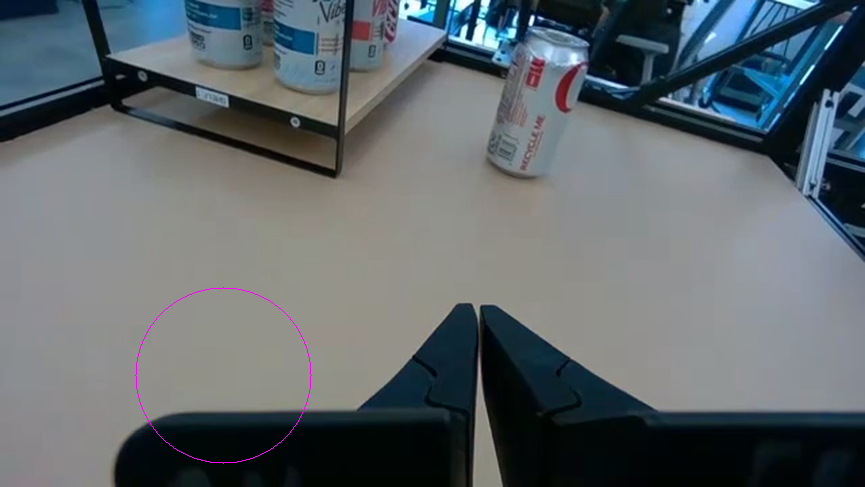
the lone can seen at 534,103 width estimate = 7 cm
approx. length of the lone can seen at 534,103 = 14 cm
